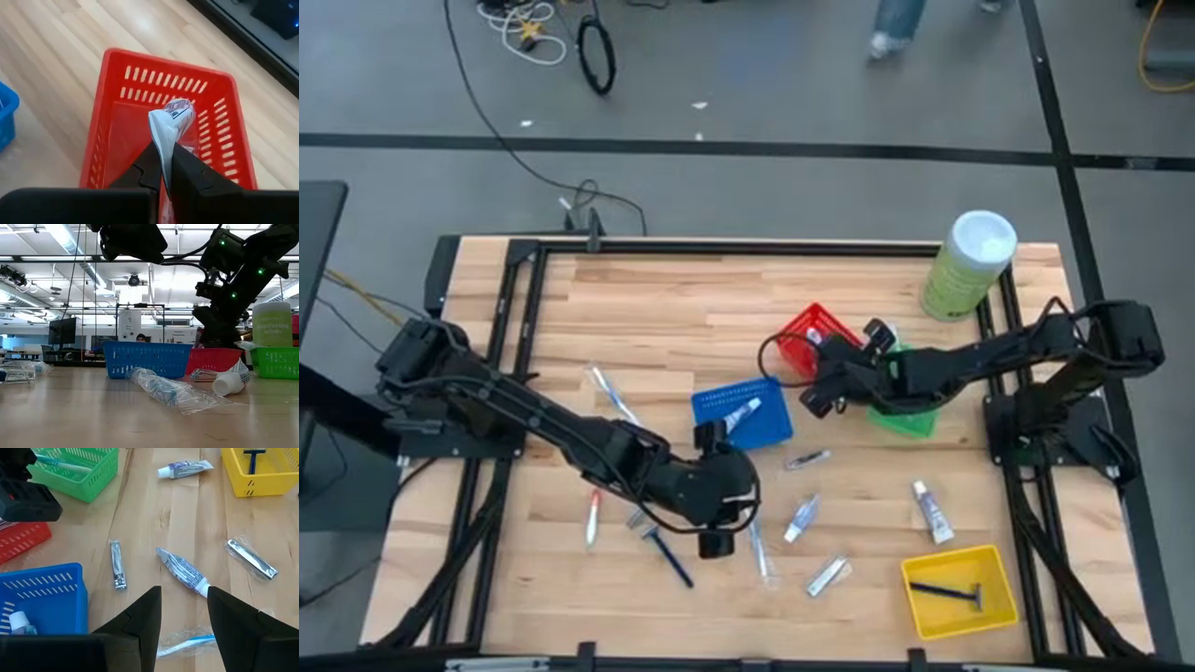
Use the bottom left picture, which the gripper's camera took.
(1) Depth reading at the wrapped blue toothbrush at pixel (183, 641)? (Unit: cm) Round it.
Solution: 24 cm
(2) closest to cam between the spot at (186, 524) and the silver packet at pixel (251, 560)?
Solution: the silver packet at pixel (251, 560)
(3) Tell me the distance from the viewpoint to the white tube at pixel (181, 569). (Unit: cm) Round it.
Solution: 26 cm
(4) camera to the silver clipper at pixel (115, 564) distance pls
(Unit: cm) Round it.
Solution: 28 cm
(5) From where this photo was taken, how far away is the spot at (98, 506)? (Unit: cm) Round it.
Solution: 35 cm
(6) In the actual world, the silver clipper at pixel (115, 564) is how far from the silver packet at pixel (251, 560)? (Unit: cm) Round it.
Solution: 19 cm
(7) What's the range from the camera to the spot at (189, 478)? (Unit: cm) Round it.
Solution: 37 cm
